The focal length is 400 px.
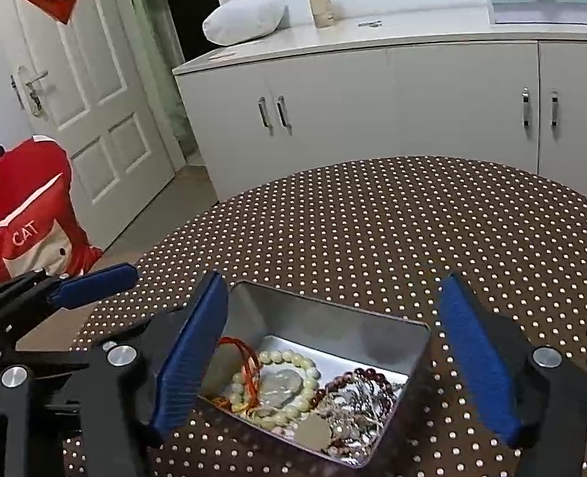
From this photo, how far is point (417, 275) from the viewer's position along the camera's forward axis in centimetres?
33.4

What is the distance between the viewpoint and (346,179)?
49.0cm

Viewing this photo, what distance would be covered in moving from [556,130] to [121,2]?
7.277 feet

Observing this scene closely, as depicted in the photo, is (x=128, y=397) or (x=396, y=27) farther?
(x=396, y=27)

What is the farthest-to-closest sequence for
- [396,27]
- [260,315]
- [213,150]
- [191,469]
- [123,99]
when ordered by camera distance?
[123,99], [213,150], [396,27], [260,315], [191,469]

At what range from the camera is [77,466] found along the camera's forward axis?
0.812 ft

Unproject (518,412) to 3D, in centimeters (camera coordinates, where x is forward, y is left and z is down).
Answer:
(6.3, -4.1, 3.5)

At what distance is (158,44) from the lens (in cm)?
217.8

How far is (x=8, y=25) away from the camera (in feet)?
4.052

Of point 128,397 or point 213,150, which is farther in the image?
point 213,150

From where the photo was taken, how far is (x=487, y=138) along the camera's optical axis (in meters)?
0.881

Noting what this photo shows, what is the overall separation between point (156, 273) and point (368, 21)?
1.090m

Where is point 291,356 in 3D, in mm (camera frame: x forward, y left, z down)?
(293, 3, 89)

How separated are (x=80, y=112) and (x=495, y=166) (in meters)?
1.914

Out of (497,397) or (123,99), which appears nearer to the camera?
(497,397)

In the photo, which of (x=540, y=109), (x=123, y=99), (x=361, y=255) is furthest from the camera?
(x=123, y=99)

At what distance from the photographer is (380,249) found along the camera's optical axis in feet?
1.230

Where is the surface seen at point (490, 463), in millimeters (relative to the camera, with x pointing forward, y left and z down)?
(189, -110, 139)

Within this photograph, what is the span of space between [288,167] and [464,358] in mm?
1207

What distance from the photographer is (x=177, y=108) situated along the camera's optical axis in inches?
93.74

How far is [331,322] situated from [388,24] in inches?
41.85

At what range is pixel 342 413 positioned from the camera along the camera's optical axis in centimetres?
24.8

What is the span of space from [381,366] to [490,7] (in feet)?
2.942
